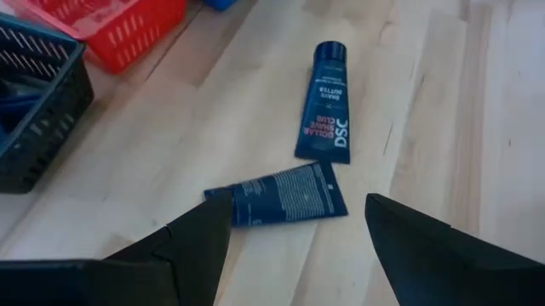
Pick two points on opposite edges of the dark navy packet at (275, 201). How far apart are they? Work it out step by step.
True size ≈ 3.4 cm
Endpoints: (269, 175), (280, 222)
Apparent size = √((280 - 269)² + (222 - 175)²) = 48 px
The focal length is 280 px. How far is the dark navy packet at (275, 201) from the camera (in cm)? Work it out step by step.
Distance = focal length · true size / apparent size = 280 · 3.4 / 48 = 19.8 cm
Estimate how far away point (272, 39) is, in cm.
26.2
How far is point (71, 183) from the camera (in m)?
0.18
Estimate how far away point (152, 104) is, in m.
0.22
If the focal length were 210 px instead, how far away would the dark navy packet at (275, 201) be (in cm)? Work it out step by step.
Distance = focal length · true size / apparent size = 210 · 3.4 / 48 = 14.9 cm
